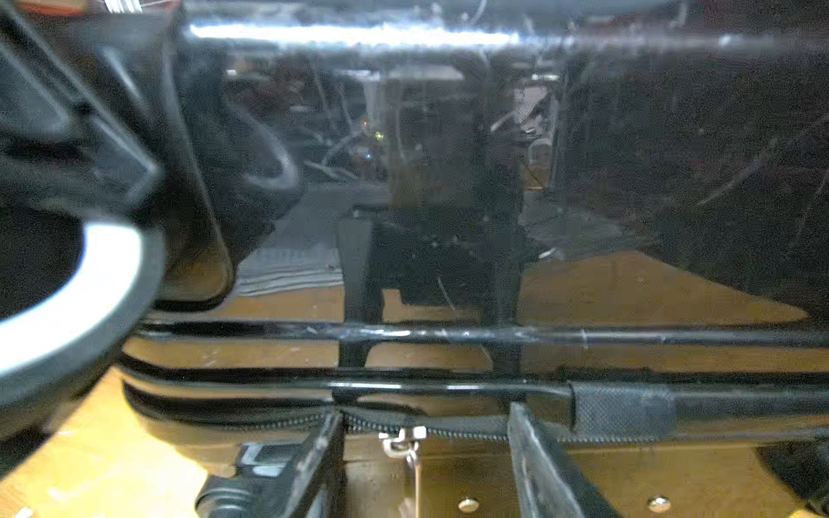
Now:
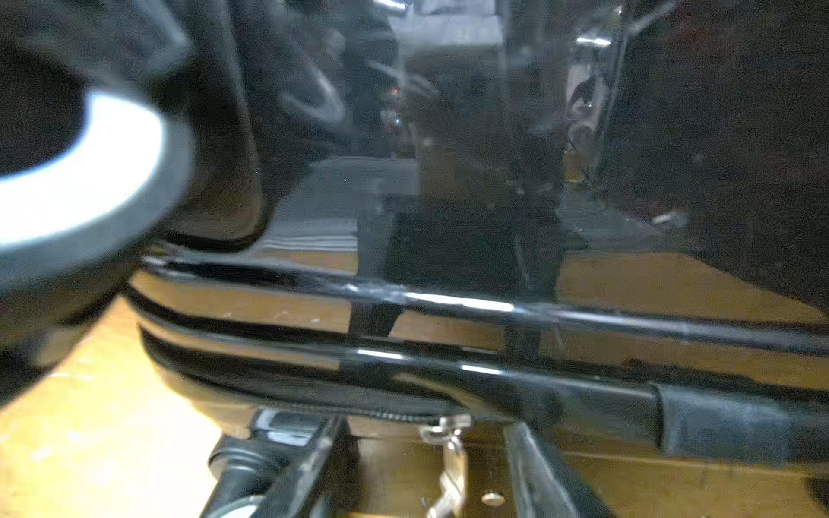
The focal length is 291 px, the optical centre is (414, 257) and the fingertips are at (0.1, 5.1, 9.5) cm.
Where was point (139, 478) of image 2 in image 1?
out of view
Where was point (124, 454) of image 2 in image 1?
[110, 506]
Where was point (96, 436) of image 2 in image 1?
[81, 490]
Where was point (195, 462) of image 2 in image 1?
[182, 506]
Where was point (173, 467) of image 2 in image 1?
[160, 514]
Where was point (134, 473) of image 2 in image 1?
out of view
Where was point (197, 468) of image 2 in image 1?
[184, 511]
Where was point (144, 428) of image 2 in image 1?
[129, 478]
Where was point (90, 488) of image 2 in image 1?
out of view
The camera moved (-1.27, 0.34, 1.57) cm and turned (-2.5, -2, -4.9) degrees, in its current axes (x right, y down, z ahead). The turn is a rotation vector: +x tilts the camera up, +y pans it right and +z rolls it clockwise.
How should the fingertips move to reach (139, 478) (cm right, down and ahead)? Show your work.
Match in image 1: out of view, so can't triangulate
Depth: about 17.1 cm
Right of the camera: about -16.2 cm
Down from the camera: about 12.2 cm
Offset = (right, down, depth) - fingertips = (-16.2, 12.2, 17.1) - (0.1, 5.1, 9.5) = (-16.3, 7.1, 7.6) cm
Is that point where the fingertips would close? no
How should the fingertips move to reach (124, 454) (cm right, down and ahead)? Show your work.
Match in image 1: (110, 506)
Lens distortion: small
Corrected for the turn = (110, 506) rotated by (2.5, 2, 4.9) degrees = (122, 452)
Shift in x = 122 - 124 = -2 px, too small to triangulate
Depth: about 18.1 cm
Right of the camera: about -18.1 cm
Down from the camera: about 11.5 cm
Offset = (right, down, depth) - fingertips = (-18.1, 11.5, 18.1) - (0.1, 5.1, 9.5) = (-18.2, 6.4, 8.6) cm
Is that point where the fingertips would close? no
